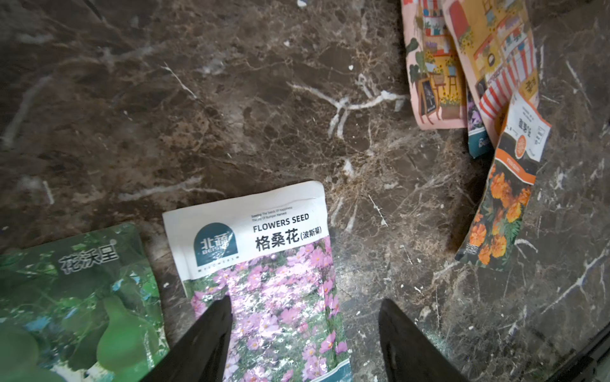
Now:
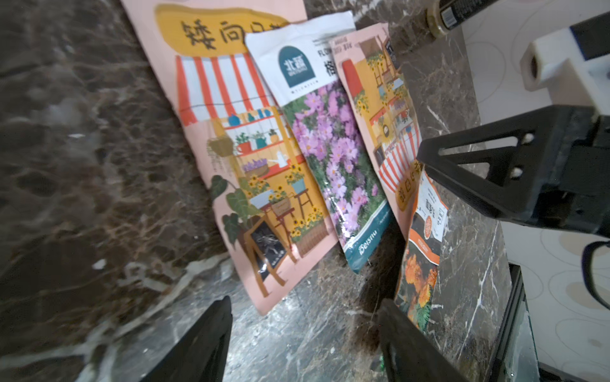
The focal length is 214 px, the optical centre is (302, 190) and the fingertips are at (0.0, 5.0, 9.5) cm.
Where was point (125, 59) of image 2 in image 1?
out of view
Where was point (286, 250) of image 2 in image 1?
[436, 107]
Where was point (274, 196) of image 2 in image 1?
[436, 70]
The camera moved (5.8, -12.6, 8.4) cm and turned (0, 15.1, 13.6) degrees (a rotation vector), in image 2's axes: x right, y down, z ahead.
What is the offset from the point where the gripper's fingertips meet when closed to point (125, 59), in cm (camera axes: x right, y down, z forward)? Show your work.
In image 1: out of view, so can't triangulate
Depth ≈ 10.1 cm
Right of the camera ≈ -8.4 cm
Down from the camera ≈ -5.8 cm
From the fingertips = (right, down, depth) - fingertips = (-8.4, -5.8, 10.1) - (0.0, 5.0, 9.5) = (-8.4, -10.8, 0.6) cm
Between the fingers? no
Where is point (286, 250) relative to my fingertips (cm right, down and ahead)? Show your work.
In image 1: (436, 107)
Lens distortion: small
Without the rotation = (436, 107) rotated by (0, -15.1, -13.6) degrees = (348, 96)
Disparity in y = 96 - 250 = -154 px
Pixels from centre = 96 - 190 = -94 px
Depth = (focal length · move down - pixels from centre · move ahead) / disparity = (214 · (-12.6) - (-94) · 8.4) / (-154) = (-2696.4 - (-789.6)) / (-154) = -1906.8 / (-154) = 12.4 cm
Right of the camera ≈ -0.9 cm
Down from the camera ≈ 3.2 cm
From the fingertips = (right, down, depth) - fingertips = (-0.9, 3.2, 12.4) - (0.0, 5.0, 9.5) = (-0.9, -1.8, 2.9) cm
Between the fingers? no
